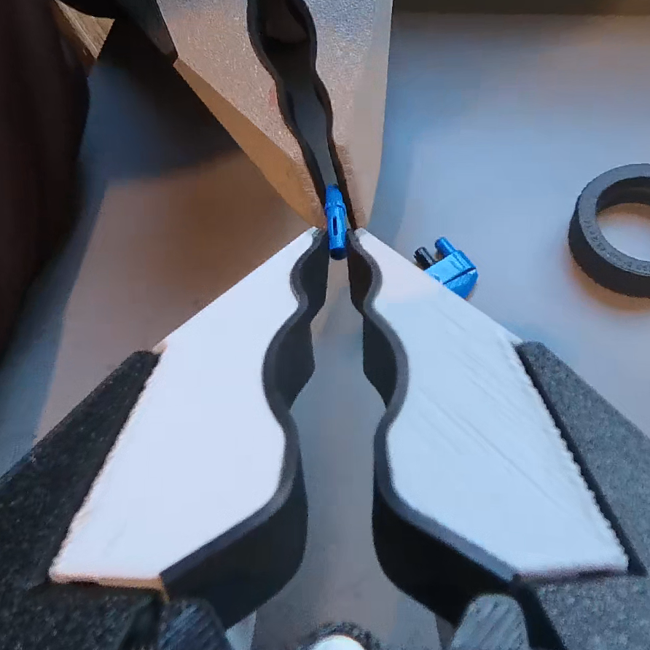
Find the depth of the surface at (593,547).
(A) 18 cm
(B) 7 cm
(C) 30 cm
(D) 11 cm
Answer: (B) 7 cm
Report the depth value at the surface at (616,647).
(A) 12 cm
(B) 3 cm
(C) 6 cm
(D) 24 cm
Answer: (C) 6 cm
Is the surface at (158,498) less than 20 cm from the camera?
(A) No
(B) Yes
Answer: (B) Yes
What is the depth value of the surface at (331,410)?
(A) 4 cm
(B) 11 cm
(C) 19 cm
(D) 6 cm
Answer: (C) 19 cm
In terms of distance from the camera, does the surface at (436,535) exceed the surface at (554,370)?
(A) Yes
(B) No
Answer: (B) No
